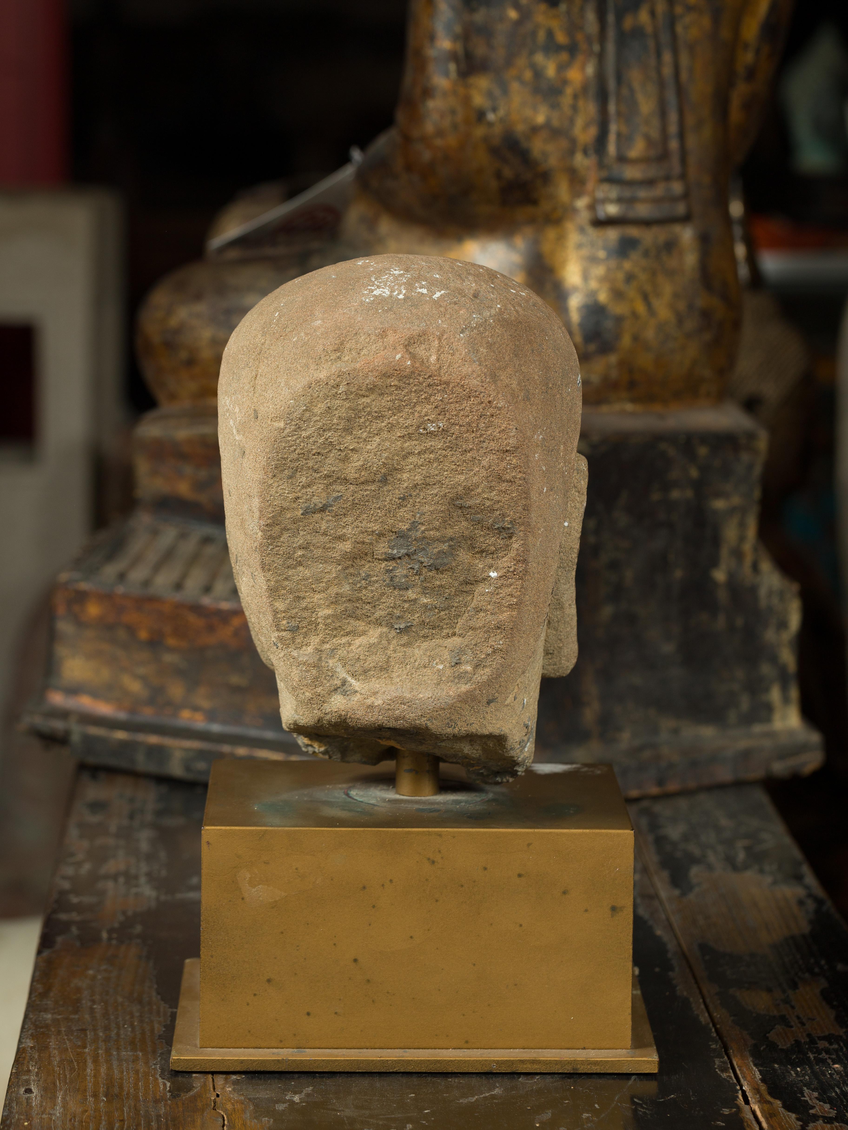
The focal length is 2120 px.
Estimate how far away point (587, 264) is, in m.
1.26
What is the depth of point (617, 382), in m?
1.27
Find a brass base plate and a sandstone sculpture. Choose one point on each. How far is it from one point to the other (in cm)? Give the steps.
Brass base plate: at (402, 1056), depth ~ 97.3 cm
Sandstone sculpture: at (404, 507), depth ~ 90.9 cm
Gap in the image plane ~ 25.0 cm
Depth gap = 97.3 - 90.9 = 6.4 cm
Straight-line distance = sqrt(gap in the image plane**2 + depth gap**2) = sqrt(25.0**2 + 6.4**2) = 25.8 cm
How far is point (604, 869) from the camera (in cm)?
96.7
